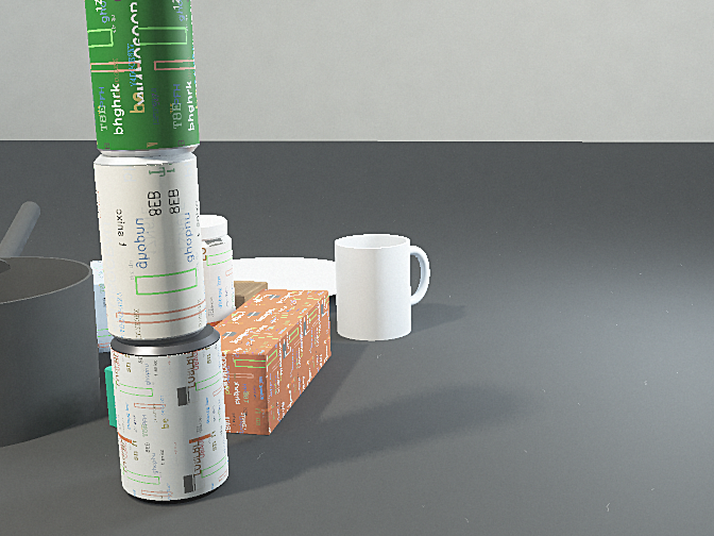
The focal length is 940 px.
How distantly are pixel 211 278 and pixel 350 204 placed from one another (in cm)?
106.6

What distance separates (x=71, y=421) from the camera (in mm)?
776

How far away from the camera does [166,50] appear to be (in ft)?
1.898

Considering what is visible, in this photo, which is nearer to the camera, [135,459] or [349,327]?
[135,459]

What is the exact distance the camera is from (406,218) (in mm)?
1738

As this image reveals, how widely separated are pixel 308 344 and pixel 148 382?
26.4cm

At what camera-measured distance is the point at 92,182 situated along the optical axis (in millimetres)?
2434

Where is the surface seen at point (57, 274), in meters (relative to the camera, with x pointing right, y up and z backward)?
(-0.281, -0.006, -0.878)

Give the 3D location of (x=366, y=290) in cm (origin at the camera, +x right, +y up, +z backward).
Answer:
(0.9, -2.4, -97.8)

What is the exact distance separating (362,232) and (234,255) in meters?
0.262

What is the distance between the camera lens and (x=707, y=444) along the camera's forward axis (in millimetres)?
708

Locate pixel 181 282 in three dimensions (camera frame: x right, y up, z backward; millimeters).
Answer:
(-114, -9, -610)

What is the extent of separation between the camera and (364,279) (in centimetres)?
97.5

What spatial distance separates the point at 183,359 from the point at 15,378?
0.196 metres

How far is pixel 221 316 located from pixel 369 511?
0.325 meters

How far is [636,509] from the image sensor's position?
609mm

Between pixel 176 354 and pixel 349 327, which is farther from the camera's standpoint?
pixel 349 327

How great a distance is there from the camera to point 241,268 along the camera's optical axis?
1.286 m

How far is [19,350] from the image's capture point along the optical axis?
0.727 meters

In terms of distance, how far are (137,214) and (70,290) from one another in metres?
0.201
